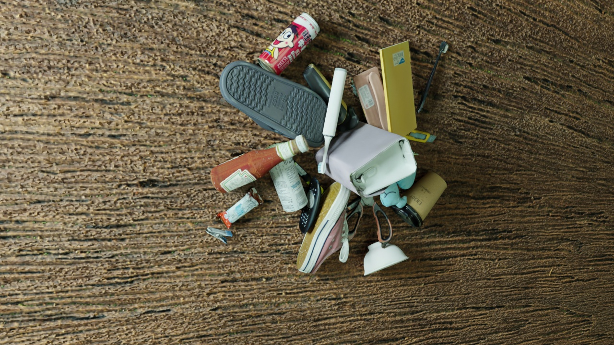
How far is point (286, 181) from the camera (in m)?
0.93
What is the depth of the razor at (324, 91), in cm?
95.4
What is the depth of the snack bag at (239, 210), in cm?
95.4
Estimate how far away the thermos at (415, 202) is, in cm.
109.9
